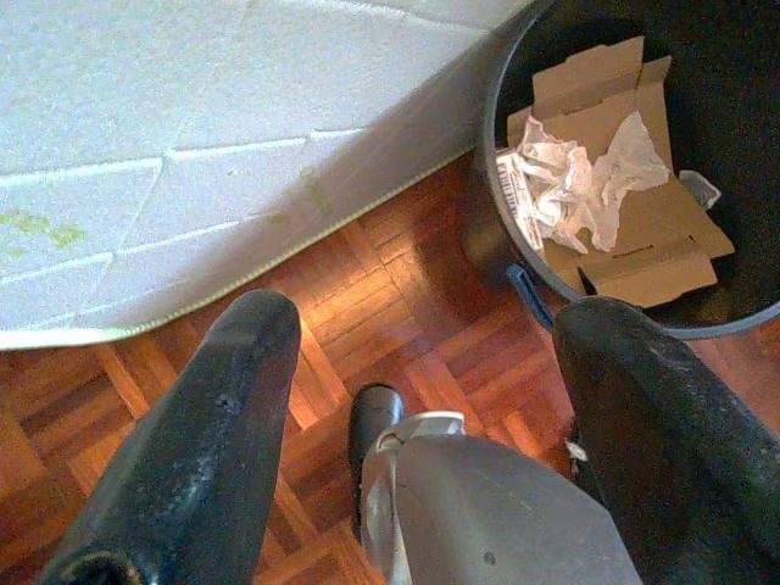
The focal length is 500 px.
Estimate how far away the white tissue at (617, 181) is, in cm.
51.4
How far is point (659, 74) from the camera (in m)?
0.458
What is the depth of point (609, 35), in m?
0.416
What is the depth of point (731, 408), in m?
0.065
